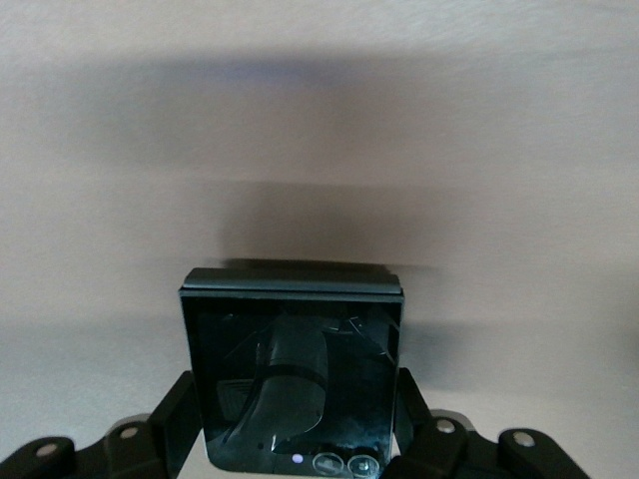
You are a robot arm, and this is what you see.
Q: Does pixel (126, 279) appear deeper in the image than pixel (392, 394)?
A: yes
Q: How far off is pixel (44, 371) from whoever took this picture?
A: approx. 17.6 cm
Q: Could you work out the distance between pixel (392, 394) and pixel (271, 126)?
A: approx. 9.5 cm
